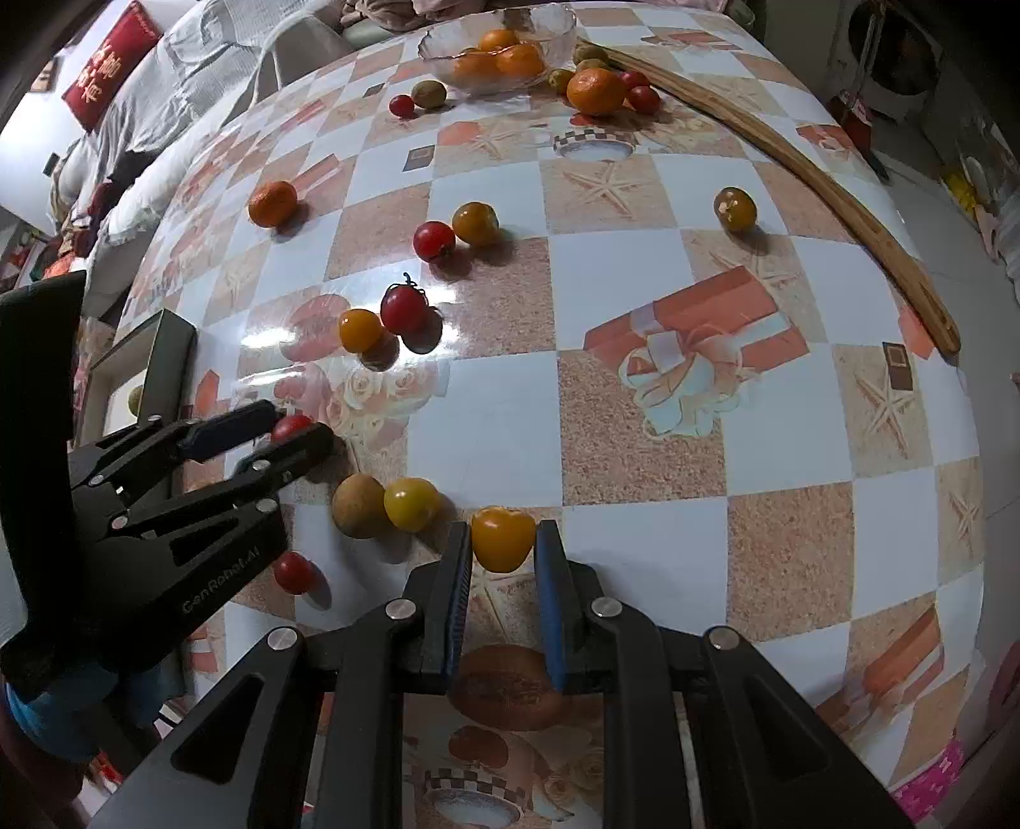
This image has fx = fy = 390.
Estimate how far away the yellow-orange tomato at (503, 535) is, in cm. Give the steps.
Real span ≈ 2.1 cm
Edges: (503, 507), (503, 573)
Span in the image = 573 - 507 = 66 px
Distance from the camera = focal length * real span / span in the image = 390 * 2.1 / 66 = 12.4 cm
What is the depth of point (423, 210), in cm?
19.7
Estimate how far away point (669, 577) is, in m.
0.133
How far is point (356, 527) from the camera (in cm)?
14.9
